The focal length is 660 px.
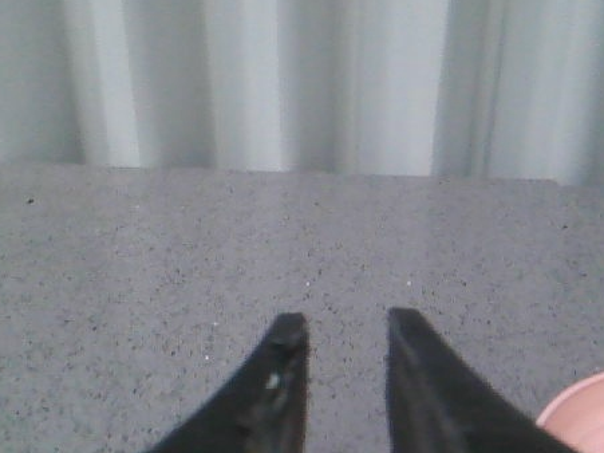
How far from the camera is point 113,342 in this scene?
416 millimetres

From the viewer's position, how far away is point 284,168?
0.675 meters

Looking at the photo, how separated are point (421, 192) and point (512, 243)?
0.117 meters

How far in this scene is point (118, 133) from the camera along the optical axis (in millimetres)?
675

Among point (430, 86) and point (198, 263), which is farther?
point (430, 86)

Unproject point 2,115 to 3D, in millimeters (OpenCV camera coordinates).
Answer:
(-296, -110, 677)

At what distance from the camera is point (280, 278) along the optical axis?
485 millimetres

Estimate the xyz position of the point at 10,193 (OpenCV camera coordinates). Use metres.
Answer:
(-0.259, -0.030, 0.610)

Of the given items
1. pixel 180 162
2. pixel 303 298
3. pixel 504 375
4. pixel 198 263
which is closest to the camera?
pixel 504 375

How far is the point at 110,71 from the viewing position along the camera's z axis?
2.123ft

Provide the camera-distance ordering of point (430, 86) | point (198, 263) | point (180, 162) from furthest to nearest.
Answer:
point (180, 162) → point (430, 86) → point (198, 263)

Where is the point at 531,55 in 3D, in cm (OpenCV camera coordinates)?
(21.4, -15.9, 60.2)

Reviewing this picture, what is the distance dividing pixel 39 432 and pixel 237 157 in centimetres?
37.7

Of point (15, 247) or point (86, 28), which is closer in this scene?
point (15, 247)

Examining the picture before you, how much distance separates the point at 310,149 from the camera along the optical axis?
665mm

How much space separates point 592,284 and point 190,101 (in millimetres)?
404

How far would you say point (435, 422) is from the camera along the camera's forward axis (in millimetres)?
76

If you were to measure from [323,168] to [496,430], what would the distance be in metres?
0.606

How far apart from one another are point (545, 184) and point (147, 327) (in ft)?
1.383

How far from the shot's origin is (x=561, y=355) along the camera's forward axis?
0.405m

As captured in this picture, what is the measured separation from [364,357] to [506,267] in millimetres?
161

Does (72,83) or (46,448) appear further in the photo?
(72,83)

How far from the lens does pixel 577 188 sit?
64.2 centimetres
